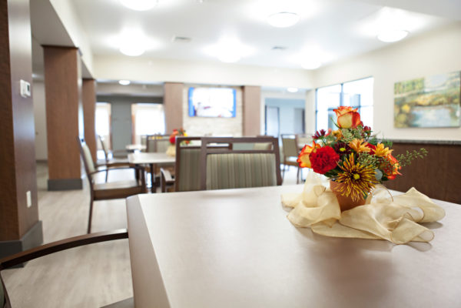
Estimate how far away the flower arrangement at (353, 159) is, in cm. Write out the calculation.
Edges: (297, 161), (425, 151)
Actual size ≈ 35.4 cm
Size in pixels = √((425 - 297)² + (161 - 151)²) = 128 px
Focal length ≈ 290 px
Distance from the camera = focal length · actual size / size in pixels = 290 · 35.4 / 128 = 80.2 cm
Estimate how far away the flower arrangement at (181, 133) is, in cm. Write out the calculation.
Edges: (169, 141), (189, 141)
Actual size ≈ 24.3 cm
Size in pixels = 189 - 169 = 20 px
Distance from the camera = focal length · actual size / size in pixels = 290 · 24.3 / 20 = 352.4 cm
